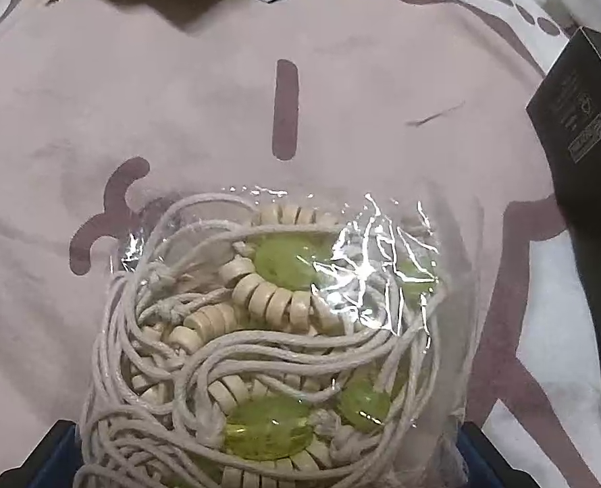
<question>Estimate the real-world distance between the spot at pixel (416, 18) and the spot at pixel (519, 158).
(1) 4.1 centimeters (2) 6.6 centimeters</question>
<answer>2</answer>
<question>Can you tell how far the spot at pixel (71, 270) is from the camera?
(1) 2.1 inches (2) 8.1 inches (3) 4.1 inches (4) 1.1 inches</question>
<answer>3</answer>
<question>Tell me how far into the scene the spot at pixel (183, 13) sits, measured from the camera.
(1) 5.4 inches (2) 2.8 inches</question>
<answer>1</answer>
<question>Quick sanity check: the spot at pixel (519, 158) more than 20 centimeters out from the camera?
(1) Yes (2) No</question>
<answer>2</answer>
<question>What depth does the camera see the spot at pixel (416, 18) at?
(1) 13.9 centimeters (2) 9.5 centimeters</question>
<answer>1</answer>
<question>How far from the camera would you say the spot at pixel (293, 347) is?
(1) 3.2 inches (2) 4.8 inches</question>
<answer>1</answer>
